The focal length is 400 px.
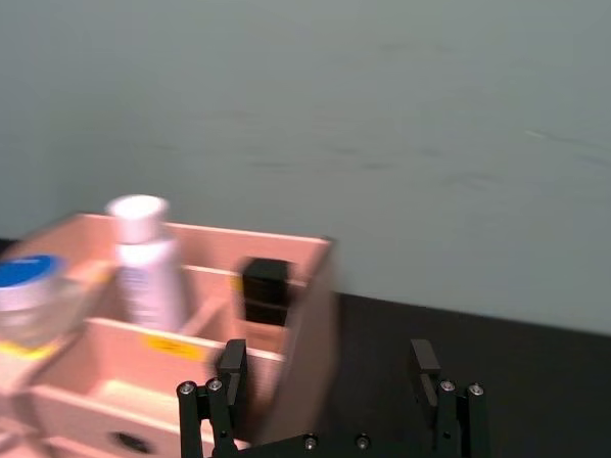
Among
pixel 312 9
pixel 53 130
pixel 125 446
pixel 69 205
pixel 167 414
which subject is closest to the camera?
pixel 125 446

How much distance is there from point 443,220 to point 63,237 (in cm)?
40.2

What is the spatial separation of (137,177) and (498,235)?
470 millimetres

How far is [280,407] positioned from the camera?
24.9 centimetres

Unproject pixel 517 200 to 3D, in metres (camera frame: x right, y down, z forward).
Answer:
(0.220, -0.029, 0.413)

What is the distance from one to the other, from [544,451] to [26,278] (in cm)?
41.9

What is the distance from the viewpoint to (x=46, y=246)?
15.35 inches

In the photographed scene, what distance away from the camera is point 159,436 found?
9.42 inches

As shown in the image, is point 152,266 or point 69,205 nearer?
point 152,266

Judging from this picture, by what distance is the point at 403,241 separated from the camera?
473 mm

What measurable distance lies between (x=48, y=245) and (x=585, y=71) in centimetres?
52.6

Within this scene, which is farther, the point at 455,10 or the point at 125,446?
the point at 455,10

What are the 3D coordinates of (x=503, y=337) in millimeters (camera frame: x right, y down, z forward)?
(211, 116, 425)

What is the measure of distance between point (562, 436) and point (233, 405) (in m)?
0.319

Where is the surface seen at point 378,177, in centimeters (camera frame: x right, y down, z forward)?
(8.2, -5.8, 45.2)

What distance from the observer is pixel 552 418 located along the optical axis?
33.6 cm

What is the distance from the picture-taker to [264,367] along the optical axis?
0.269 m

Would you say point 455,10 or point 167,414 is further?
point 455,10

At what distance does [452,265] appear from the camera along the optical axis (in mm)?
465

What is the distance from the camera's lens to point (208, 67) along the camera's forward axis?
0.465m

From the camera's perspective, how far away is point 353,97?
1.396 feet

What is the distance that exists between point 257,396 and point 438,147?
300 mm

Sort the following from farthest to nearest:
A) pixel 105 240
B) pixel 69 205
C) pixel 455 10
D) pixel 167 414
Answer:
pixel 69 205
pixel 105 240
pixel 455 10
pixel 167 414
